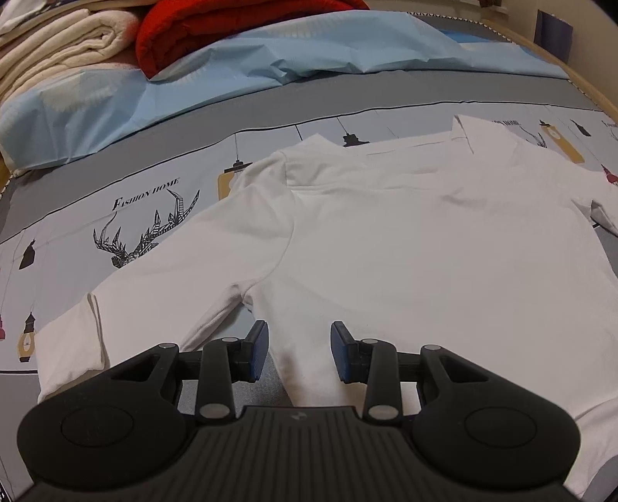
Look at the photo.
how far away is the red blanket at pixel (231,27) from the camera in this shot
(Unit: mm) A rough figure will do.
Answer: 465
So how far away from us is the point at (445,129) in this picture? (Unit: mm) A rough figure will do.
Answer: 388
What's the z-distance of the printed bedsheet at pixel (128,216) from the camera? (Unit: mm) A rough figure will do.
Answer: 370
